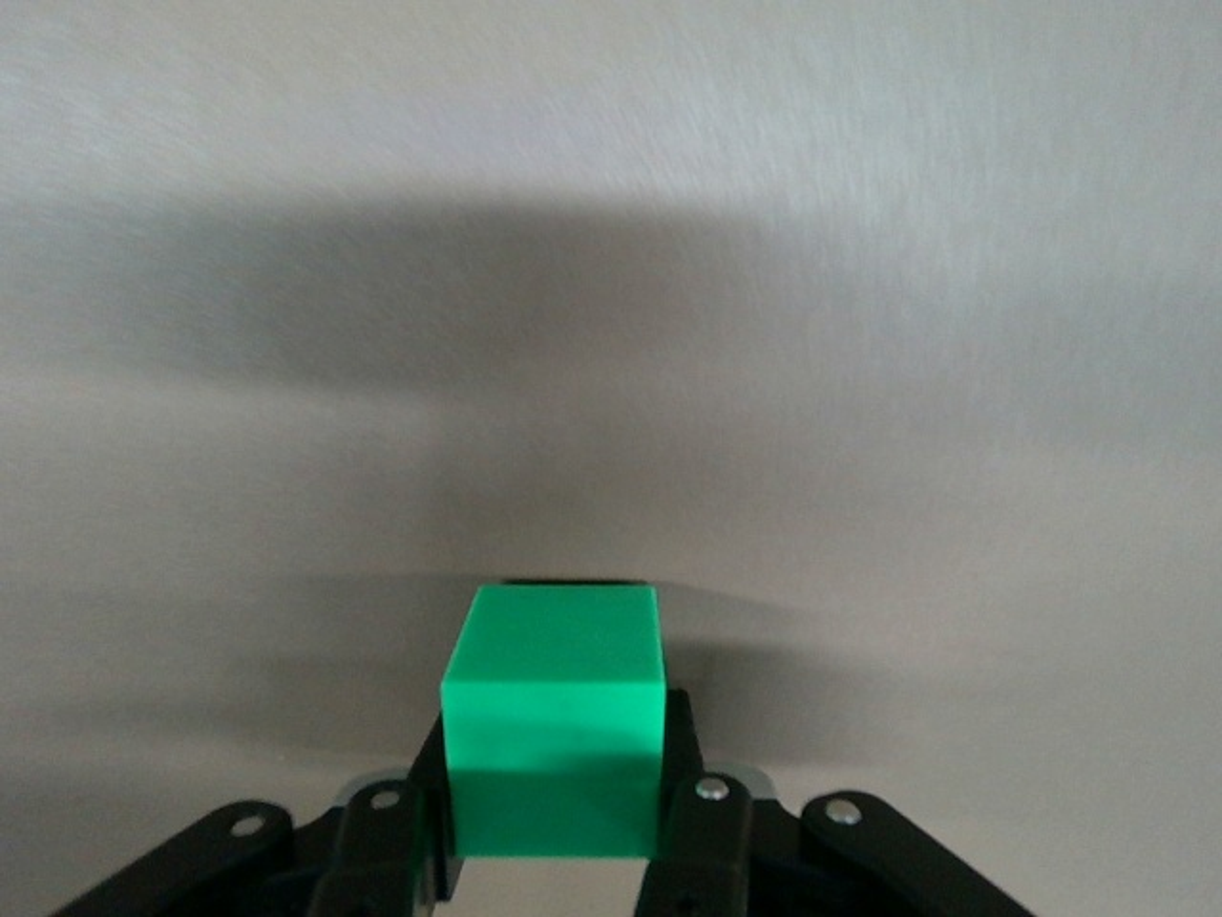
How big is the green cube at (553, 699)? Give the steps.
True size: about 4.6 cm
Endpoints: (553, 585), (553, 856)
Size in pixels = 856 - 585 = 271 px
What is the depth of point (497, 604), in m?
0.137
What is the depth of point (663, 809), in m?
0.116
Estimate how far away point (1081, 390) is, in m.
0.132
